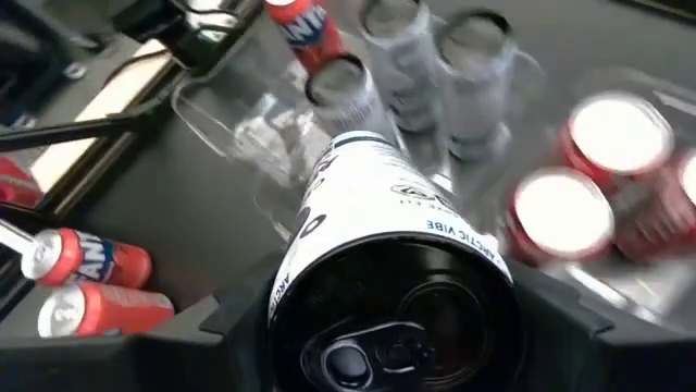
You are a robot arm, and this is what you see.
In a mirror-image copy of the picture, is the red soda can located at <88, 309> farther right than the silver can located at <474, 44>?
Yes
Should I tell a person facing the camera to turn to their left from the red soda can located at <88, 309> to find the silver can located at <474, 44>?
Yes
